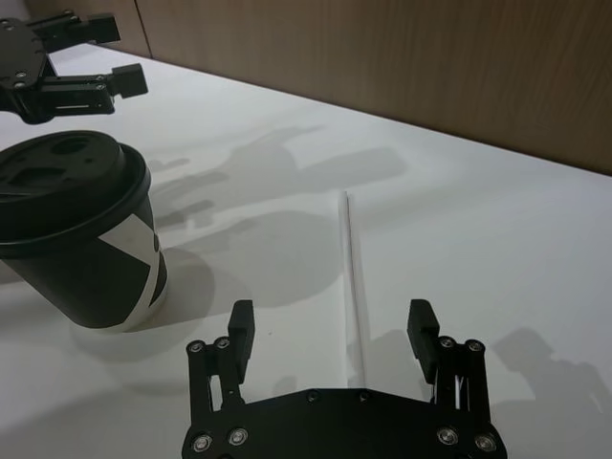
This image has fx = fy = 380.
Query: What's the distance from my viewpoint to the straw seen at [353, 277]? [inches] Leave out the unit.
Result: 10.3
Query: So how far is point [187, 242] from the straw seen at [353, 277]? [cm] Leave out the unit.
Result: 13.1
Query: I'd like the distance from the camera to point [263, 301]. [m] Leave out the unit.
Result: 0.250
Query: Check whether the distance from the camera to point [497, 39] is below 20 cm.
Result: no
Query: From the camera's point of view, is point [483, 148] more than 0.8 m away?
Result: no
